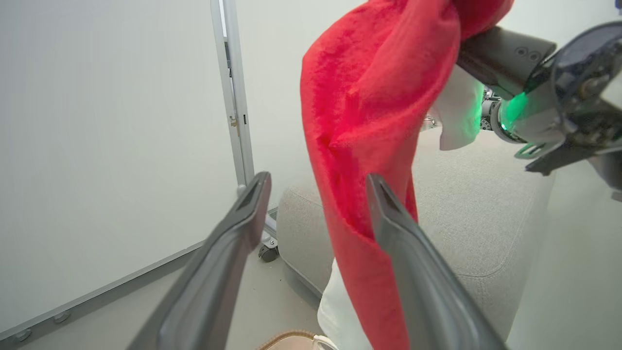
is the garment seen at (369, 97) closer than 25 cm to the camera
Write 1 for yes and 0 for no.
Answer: 1
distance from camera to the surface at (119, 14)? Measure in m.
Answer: 0.558 m
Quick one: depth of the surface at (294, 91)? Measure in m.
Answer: 0.977 m
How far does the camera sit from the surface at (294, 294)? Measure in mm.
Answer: 713 mm
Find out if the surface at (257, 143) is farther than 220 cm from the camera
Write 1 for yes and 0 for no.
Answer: 0
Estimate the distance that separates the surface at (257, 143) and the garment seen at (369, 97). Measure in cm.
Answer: 84.0 cm
